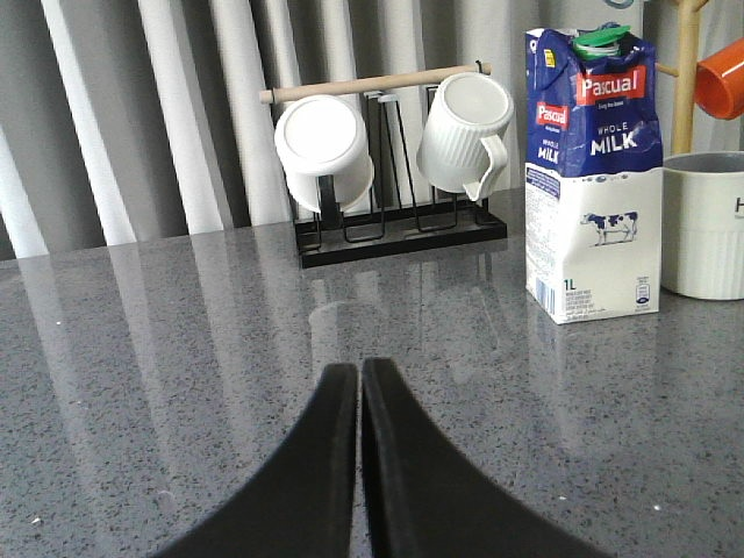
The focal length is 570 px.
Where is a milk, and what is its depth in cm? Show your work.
Position in the image: (593, 174)
Edge pixels: (526, 175), (662, 175)
Size in pixels = 662 - 526 = 136 px
True size: about 9.4 cm
Distance = focal length * true size / size in pixels = 570 * 9.4 / 136 = 39.4 cm
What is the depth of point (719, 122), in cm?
79.3
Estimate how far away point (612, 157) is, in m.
0.366
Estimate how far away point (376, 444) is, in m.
0.085
